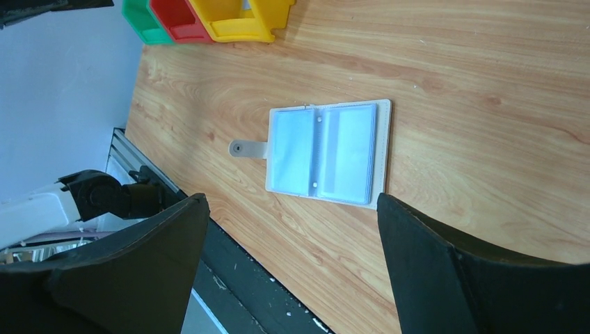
**Please report the distance between the fingertips and the yellow bin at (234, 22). Roughly is fine. Tell me briefly.**
0.30 meters away.

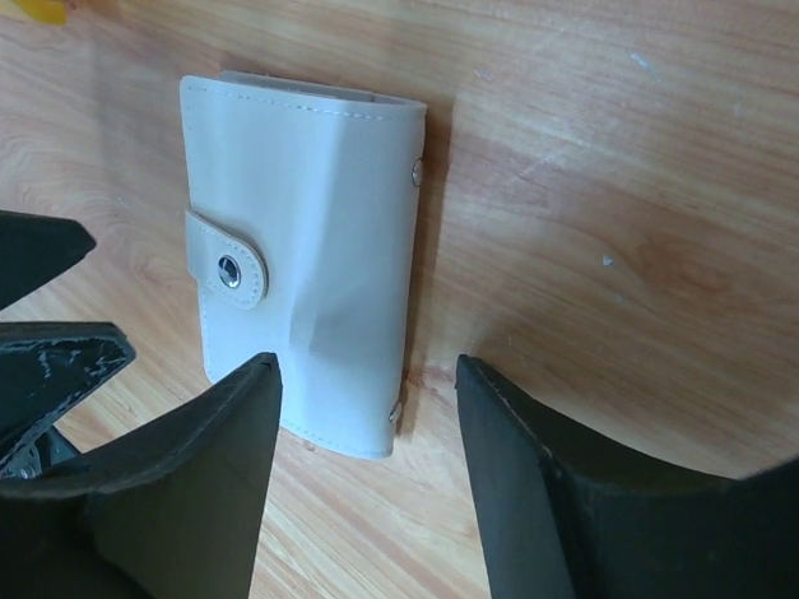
**Please report the distance between the fingertips and the card holder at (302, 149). Roughly is fine. Tell me briefly.**
0.06 meters away.

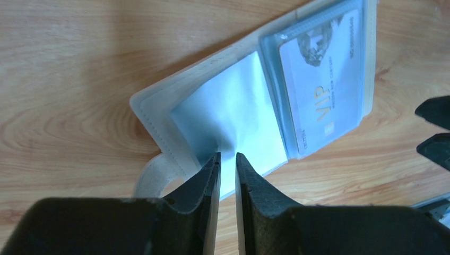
**Please report the distance between the fingertips and the silvery grey credit card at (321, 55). Roughly is fine. Tell me briefly.**
0.08 meters away.

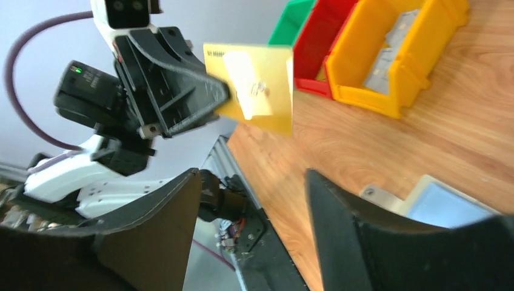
**Please report the distance between the fingertips and the tan-gold credit card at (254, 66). Roughly is fine. Tell me briefly.**
0.07 meters away.

